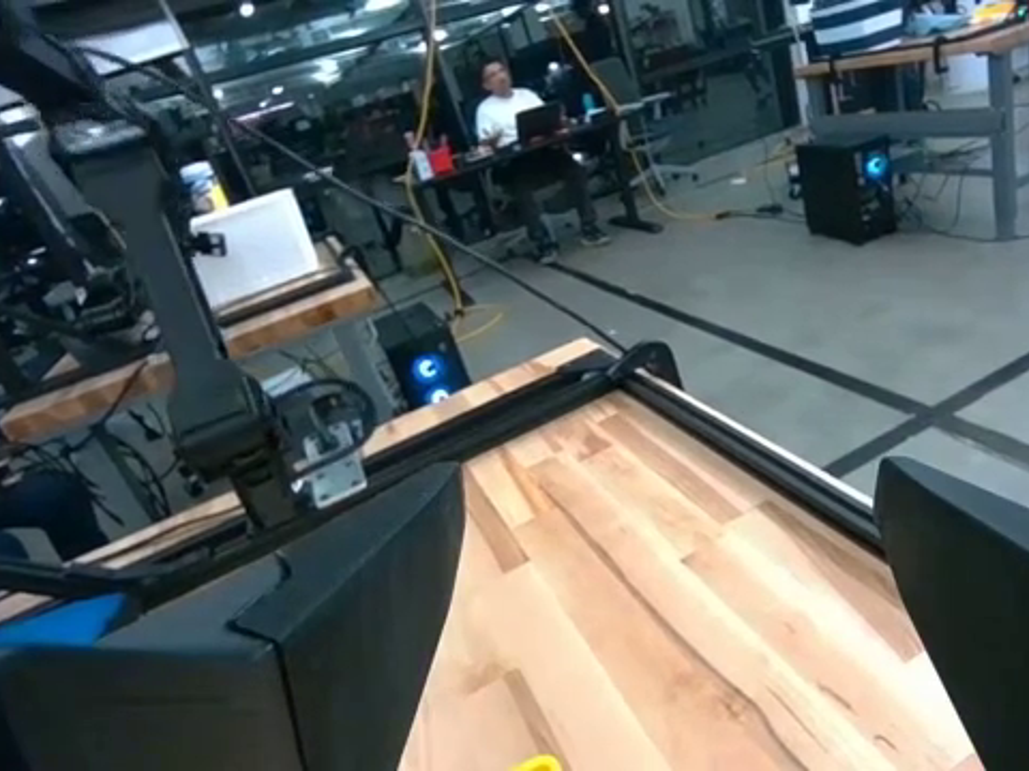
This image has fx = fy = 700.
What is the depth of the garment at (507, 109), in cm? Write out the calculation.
Actual span ≈ 36.4 cm
Opposite edges: (488, 137), (522, 88)
Span in the image = √((522 − 488)² + (137 − 88)²) = 60 px
Distance from the camera = focal length × actual span ÷ span in the image = 700 × 36.4 ÷ 60 = 424.7 cm
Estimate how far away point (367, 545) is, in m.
0.075
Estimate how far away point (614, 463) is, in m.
0.652
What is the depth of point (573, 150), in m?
4.591
